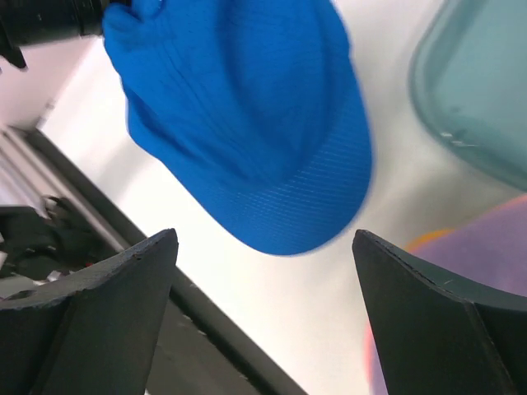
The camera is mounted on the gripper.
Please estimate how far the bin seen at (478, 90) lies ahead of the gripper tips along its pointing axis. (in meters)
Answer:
Approx. 0.235 meters.
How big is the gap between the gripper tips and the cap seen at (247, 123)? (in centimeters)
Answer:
Looks like 9.2 centimeters.
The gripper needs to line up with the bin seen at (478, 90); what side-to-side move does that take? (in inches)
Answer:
I'd say 9.5 inches right.
